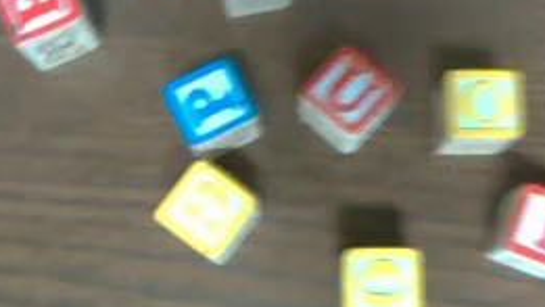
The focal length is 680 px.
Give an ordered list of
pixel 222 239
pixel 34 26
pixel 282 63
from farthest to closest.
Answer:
pixel 282 63
pixel 34 26
pixel 222 239

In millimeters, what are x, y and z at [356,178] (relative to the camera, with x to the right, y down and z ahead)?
(38, 12, 305)

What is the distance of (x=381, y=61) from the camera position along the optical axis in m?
0.318

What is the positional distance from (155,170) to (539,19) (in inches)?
7.66

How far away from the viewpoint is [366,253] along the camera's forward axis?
0.877 ft

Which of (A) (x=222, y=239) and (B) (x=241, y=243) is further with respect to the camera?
(B) (x=241, y=243)

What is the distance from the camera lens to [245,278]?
29.6cm

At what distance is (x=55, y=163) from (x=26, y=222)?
0.093 feet

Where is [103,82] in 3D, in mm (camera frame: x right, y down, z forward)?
(-76, -32, 320)

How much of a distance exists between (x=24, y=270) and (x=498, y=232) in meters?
0.206

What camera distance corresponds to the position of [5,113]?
1.042ft

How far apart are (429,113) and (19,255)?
0.193 metres

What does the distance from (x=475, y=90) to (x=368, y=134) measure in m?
0.053

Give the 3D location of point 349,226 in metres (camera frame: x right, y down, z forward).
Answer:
(0.035, 0.033, 0.300)

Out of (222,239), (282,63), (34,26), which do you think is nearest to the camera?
(222,239)

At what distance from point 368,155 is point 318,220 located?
0.123 ft

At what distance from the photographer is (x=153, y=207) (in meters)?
0.305

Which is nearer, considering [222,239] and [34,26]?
[222,239]

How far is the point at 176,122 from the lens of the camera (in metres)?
0.283

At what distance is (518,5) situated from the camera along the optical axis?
0.322 m

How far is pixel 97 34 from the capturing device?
1.055 feet

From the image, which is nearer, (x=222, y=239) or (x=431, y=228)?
(x=222, y=239)

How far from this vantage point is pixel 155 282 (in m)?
0.297
